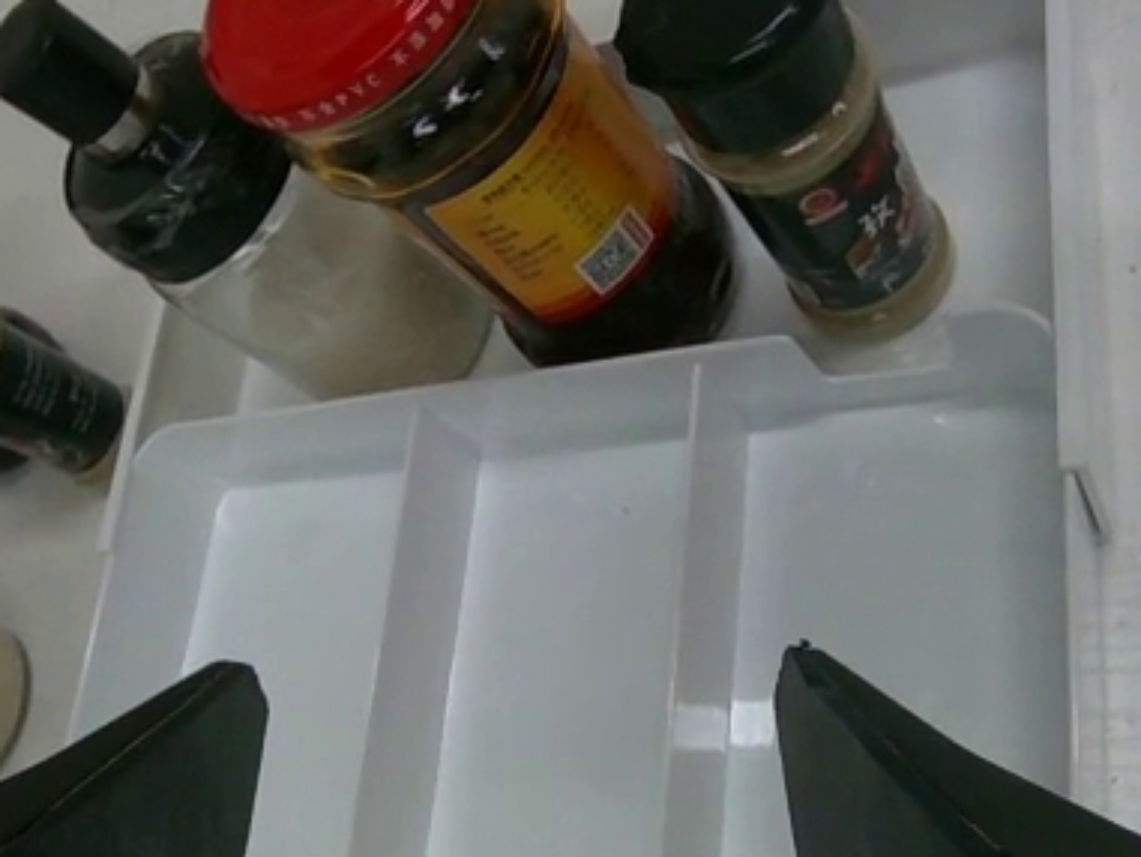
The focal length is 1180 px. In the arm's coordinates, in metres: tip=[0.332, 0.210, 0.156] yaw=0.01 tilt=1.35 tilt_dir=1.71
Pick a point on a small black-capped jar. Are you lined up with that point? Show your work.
Small black-capped jar: pixel (741, 37)
Going straight down, the gripper lands at: (846, 842)
Gap right in the image ≈ 0.030 m (as if seen from straight overhead; perspective puts the point's pixel left of the landing spot)
Gap up in the image ≈ 0.118 m
Image right, in the arm's axes = (cos(yaw), sin(yaw)) = (cos(0.01), sin(0.01)) = (1.000, 0.010)
Image up, in the arm's axes = (-sin(yaw), cos(yaw)) = (-0.010, 1.000)
Move = gap right * image right + gap up * image up = 0.030 * (1.000, 0.010) + 0.118 * (-0.010, 1.000) = (0.029, 0.118) m
New position = tip + move = (0.332, 0.210) + (0.029, 0.118) = (0.361, 0.328) m
Distance to move = sqrt(0.029^2 + 0.118^2) = 0.122 m
Lined up (within 0.02 m)? 0.122 >= 0.02, so no
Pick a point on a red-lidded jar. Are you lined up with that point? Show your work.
Red-lidded jar: pixel (387, 25)
Going straight down, the gripper lands at: (846, 842)
Gap right in the image ≈ -0.023 m
Gap up in the image ≈ 0.120 m
Image right, in the arm's axes = (cos(yaw), sin(yaw)) = (cos(0.01), sin(0.01)) = (1.000, 0.010)
Image up, in the arm's axes = (-sin(yaw), cos(yaw)) = (-0.010, 1.000)
Move = gap right * image right + gap up * image up = -0.023 * (1.000, 0.010) + 0.120 * (-0.010, 1.000) = (-0.024, 0.120) m
New position = tip + move = (0.332, 0.210) + (-0.024, 0.120) = (0.308, 0.330) m
Distance to move = sqrt((-0.024)^2 + 0.120^2) = 0.122 m
Lined up (within 0.02 m)? 0.122 >= 0.02, so no
